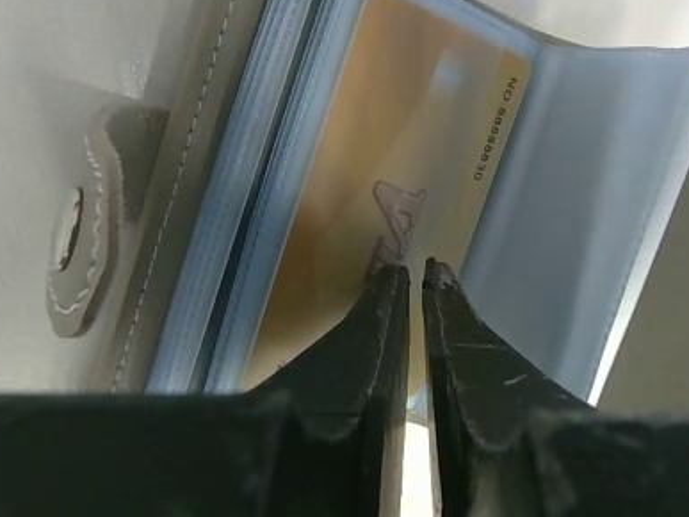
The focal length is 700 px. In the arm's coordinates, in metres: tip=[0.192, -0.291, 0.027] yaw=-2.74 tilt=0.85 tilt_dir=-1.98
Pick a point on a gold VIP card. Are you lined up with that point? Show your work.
Gold VIP card: at (429, 95)
Where the gripper would land if lowered vertically: (368, 255)
Gap right in the picture ≈ 0.007 m
Gap up in the picture ≈ 0.038 m
Picture right, in the arm's axes = (cos(yaw), sin(yaw)) = (cos(-2.74), sin(-2.74)) = (-0.920, -0.391)
Picture up, in the arm's axes = (-sin(yaw), cos(yaw)) = (0.391, -0.920)
Move = gap right * picture right + gap up * picture up = 0.007 * (-0.920, -0.391) + 0.038 * (0.391, -0.920) = (0.008, -0.038) m
Target = tip + move = (0.192, -0.291) + (0.008, -0.038) = (0.200, -0.329) m
Distance to move = sqrt(0.008^2 + (-0.038)^2) = 0.039 m
Lined up (within 0.02 m)? 0.039 >= 0.02, so no
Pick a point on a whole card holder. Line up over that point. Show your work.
Whole card holder: at (145, 259)
Where the gripper would land if lowered vertically: (368, 255)
Gap right in the picture ≈ -0.050 m
Gap up in the picture ≈ 0.013 m
Picture right, in the arm's axes = (cos(yaw), sin(yaw)) = (cos(-2.74), sin(-2.74)) = (-0.920, -0.391)
Picture up, in the arm's axes = (-sin(yaw), cos(yaw)) = (0.391, -0.920)
Move = gap right * picture right + gap up * picture up = -0.050 * (-0.920, -0.391) + 0.013 * (0.391, -0.920) = (0.051, 0.008) m
Target = tip + move = (0.192, -0.291) + (0.051, 0.008) = (0.243, -0.283) m
Distance to move = sqrt(0.051^2 + 0.008^2) = 0.052 m
Lined up before moving (within 0.02 m)? 0.052 >= 0.02, so no
